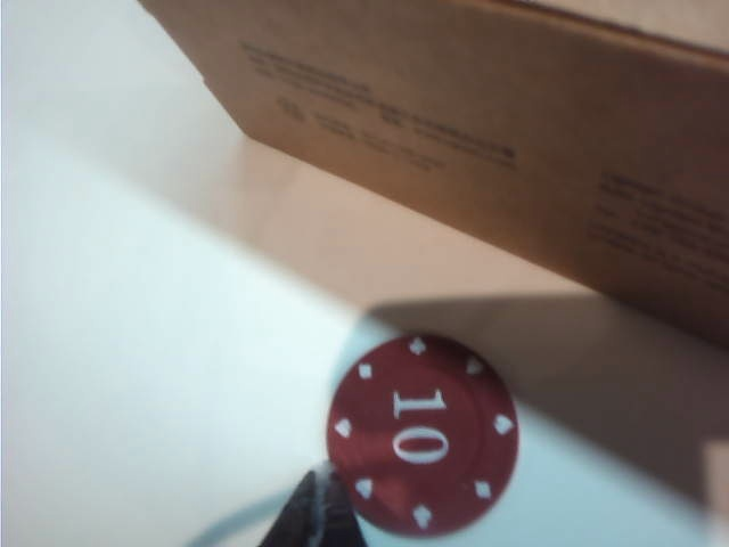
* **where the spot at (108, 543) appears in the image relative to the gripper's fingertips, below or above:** below
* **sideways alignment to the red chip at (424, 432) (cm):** 1.9 to the right
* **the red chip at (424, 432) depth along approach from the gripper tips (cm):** 0.9
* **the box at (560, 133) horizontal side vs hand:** right
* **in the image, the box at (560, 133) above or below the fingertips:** above
